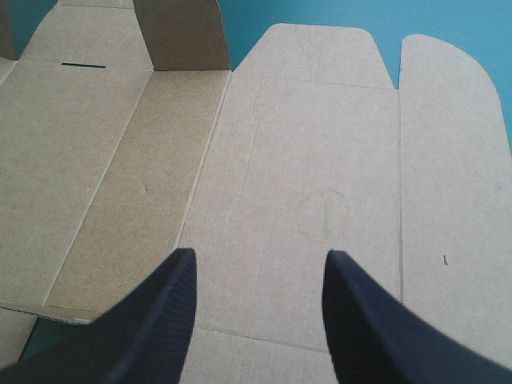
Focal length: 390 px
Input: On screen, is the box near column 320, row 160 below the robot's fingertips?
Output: No.
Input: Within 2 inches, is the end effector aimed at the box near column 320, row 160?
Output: no
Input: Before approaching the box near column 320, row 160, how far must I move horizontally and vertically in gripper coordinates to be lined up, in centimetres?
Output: You'd move 6.2 centimetres to the right and 5.2 centimetres down.
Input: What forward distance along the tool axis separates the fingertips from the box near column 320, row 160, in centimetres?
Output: Something like 26.5 centimetres.
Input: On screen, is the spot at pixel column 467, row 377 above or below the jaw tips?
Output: In the photo, the spot at pixel column 467, row 377 is below the jaw tips.
